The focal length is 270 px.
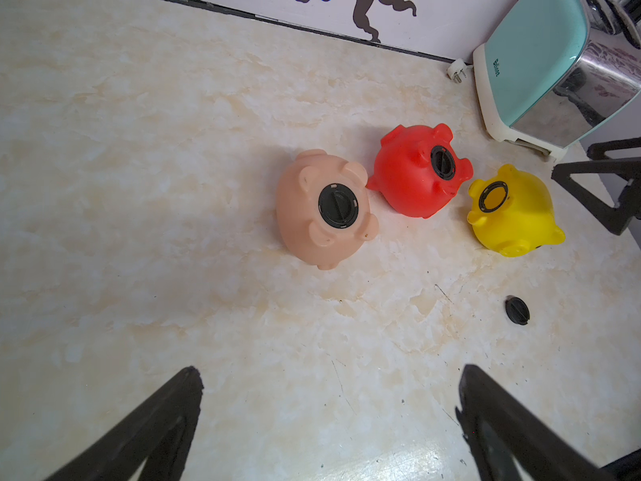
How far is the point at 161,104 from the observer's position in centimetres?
36.0

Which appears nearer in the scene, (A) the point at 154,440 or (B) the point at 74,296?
(A) the point at 154,440

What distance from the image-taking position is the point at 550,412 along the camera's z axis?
1.161 feet

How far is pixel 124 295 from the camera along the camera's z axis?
27.7 cm

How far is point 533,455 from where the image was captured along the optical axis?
6.3 cm

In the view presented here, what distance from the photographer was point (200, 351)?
0.28 m

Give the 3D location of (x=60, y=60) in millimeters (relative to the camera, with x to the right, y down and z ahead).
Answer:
(-331, -215, 344)

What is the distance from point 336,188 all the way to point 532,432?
0.23 meters

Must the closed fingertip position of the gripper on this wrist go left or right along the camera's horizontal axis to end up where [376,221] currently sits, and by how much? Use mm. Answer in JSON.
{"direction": "right", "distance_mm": 55}

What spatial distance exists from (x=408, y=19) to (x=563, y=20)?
0.27 meters

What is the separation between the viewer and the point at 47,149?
0.30m

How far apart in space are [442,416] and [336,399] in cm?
13.1

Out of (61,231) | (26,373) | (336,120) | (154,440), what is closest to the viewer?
(154,440)

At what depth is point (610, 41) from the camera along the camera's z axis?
392 millimetres

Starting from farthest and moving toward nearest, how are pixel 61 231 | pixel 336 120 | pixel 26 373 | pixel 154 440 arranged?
1. pixel 336 120
2. pixel 61 231
3. pixel 26 373
4. pixel 154 440

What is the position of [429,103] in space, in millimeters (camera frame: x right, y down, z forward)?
(215, -253, 514)

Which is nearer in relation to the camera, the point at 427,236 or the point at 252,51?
the point at 427,236

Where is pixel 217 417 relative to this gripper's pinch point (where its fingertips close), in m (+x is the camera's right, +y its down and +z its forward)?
(-0.100, 0.110, 0.167)

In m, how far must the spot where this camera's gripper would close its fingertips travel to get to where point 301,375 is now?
0.22

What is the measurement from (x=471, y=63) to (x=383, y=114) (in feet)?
1.16

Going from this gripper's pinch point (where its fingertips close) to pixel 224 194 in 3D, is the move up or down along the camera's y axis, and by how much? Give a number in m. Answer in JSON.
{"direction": "up", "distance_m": 0.102}

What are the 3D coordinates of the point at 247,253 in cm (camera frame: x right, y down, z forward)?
(-8.5, 1.4, 32.3)

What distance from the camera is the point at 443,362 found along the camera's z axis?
34.0 centimetres

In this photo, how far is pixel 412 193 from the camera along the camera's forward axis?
33.0cm

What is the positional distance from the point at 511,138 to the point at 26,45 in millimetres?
757

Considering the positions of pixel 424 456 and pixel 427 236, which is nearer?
pixel 424 456

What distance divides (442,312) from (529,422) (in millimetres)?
320
